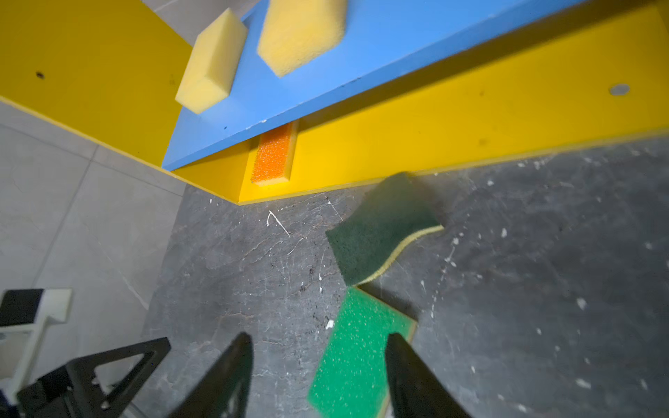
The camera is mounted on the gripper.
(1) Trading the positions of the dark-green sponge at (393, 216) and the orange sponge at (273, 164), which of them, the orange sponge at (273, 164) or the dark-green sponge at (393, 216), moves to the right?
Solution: the orange sponge
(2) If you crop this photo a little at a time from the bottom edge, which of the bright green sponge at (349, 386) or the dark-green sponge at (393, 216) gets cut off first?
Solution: the bright green sponge
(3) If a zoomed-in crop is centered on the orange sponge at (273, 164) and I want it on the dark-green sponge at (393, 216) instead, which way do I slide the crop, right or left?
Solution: right
